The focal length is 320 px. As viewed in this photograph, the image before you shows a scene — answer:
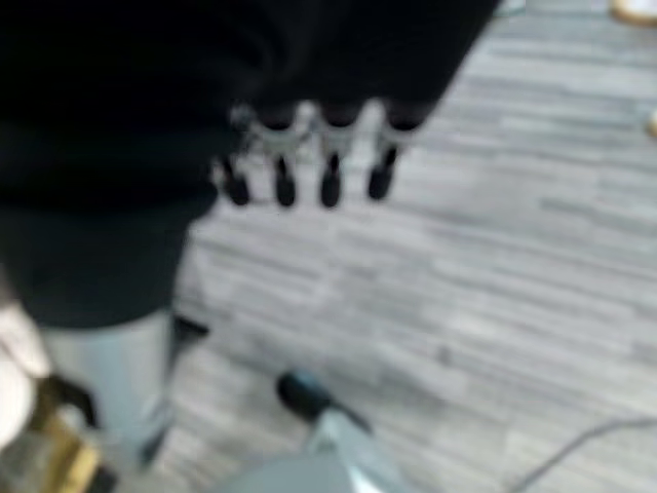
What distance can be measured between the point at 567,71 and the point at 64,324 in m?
0.807

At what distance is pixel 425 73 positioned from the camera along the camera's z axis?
64 mm

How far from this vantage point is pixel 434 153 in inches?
22.69

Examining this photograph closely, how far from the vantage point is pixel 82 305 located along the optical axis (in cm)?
11.5

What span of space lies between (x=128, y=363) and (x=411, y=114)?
6.24 inches

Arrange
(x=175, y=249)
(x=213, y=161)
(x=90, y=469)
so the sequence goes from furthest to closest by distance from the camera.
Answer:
(x=90, y=469)
(x=175, y=249)
(x=213, y=161)

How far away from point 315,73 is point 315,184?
0.555m

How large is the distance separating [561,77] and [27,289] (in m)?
0.792

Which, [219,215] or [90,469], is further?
[219,215]

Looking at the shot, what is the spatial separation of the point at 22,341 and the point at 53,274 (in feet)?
0.939

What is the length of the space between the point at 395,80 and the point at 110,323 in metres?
0.132

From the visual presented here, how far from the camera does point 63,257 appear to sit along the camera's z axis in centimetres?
9.5

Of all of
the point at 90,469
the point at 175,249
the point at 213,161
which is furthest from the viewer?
the point at 90,469

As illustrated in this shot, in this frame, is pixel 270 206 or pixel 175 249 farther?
pixel 270 206

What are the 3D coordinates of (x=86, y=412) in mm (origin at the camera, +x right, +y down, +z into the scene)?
(-120, 80, 170)

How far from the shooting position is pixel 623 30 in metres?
0.588

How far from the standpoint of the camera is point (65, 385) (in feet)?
0.506

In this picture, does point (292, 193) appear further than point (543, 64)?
No

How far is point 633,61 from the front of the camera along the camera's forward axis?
0.557 metres

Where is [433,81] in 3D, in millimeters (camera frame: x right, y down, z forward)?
(25, -37, 66)

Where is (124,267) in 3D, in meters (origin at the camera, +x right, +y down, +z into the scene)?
(-0.062, 0.002, 0.106)

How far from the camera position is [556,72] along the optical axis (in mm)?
583

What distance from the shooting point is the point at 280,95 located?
68mm
